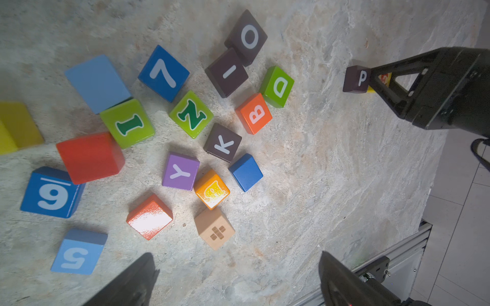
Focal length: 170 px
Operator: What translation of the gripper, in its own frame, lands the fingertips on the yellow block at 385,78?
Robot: 8 in right, then 3 in up, then 8 in forward.
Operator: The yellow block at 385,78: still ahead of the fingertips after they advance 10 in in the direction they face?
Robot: No
